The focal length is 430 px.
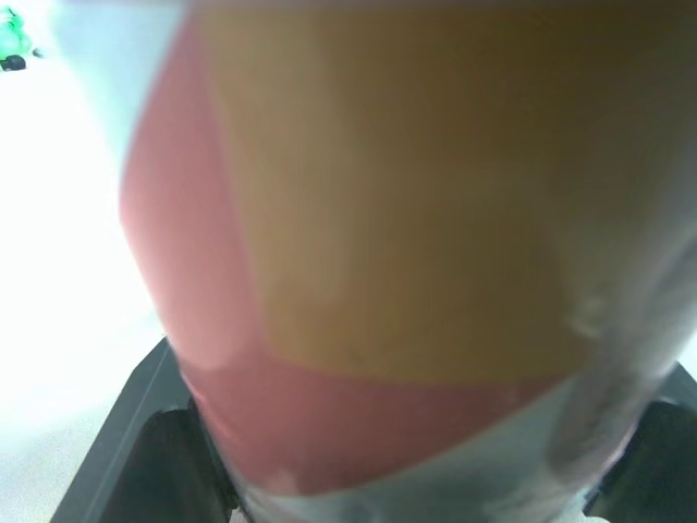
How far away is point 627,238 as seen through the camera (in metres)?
0.05

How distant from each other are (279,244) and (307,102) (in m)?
0.02

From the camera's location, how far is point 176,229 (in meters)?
0.06

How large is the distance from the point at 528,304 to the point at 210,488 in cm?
5.7

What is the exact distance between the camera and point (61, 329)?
140 mm

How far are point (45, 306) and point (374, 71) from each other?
0.510 feet

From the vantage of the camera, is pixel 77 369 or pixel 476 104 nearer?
pixel 476 104

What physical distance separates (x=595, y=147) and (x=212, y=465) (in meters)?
0.07

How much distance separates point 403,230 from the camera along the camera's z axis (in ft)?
0.16

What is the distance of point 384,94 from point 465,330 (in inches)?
1.14

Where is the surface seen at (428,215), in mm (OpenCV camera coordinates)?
(9, -5, 49)

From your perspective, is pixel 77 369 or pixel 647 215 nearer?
pixel 647 215

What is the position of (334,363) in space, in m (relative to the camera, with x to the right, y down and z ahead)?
(-0.002, 0.013, 0.055)

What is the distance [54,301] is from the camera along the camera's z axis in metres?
0.15

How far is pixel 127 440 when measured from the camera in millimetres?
55

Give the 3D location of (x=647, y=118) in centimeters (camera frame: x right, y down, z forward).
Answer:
(3.2, -1.5, 4.5)

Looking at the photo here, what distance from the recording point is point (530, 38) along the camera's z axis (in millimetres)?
45

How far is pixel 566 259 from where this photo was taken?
0.161 feet

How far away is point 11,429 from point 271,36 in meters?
0.12

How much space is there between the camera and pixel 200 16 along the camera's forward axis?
0.05 m

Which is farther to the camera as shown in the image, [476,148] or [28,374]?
[28,374]
